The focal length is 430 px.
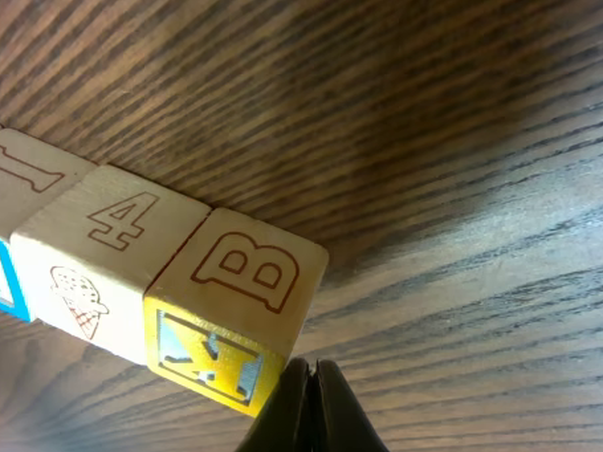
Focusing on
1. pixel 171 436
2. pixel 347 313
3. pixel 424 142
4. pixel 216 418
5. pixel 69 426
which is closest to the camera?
pixel 424 142

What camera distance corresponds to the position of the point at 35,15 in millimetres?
89

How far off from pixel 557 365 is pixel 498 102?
0.068 m

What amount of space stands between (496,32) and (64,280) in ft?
0.309

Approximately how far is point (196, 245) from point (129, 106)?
1.35 inches

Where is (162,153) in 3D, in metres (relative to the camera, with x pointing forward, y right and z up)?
(0.101, -0.032, 0.017)

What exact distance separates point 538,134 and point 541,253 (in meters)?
0.026

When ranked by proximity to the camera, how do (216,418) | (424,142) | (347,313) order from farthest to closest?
(216,418) → (347,313) → (424,142)

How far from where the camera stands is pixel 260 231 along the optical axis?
0.333 feet

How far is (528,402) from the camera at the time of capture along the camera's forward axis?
11.2 centimetres

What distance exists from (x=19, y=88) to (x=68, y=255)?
46 millimetres

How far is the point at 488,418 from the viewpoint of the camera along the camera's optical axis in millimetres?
121

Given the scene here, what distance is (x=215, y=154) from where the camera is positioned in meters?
0.096

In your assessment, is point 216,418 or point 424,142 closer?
point 424,142

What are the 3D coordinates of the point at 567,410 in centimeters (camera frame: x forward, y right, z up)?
(10.9, 6.9, -4.8)

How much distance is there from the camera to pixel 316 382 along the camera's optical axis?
8.5 cm

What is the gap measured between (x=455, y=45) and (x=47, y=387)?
0.245 meters

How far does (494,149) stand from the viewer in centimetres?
7.5

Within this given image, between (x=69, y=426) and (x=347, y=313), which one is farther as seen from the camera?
(x=69, y=426)

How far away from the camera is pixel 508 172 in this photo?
3.03 inches

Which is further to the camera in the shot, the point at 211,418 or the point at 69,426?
the point at 69,426

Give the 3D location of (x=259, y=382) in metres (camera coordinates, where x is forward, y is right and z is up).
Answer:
(0.089, -0.009, -0.032)

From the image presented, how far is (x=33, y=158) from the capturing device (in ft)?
0.347
